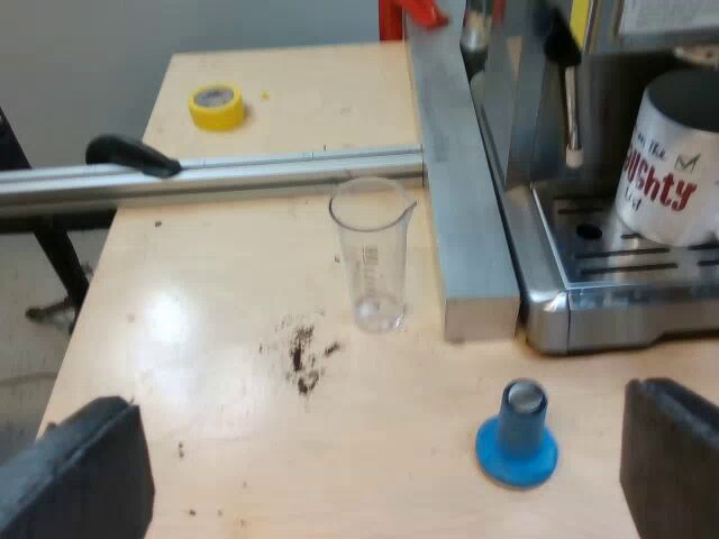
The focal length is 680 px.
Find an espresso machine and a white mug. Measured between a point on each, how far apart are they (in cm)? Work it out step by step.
Espresso machine: at (539, 241), depth ≈ 49.3 cm
White mug: at (674, 157), depth ≈ 43.0 cm
Gap in the image plane ≈ 8.3 cm
Depth gap = 49.3 − 43.0 = 6.3 cm
Total distance = √(gap in the image plane² + depth gap²) = √(8.3² + 6.3²) = 10.4 cm
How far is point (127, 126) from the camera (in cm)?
111.5
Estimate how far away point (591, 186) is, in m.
0.53
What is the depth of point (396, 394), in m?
0.47
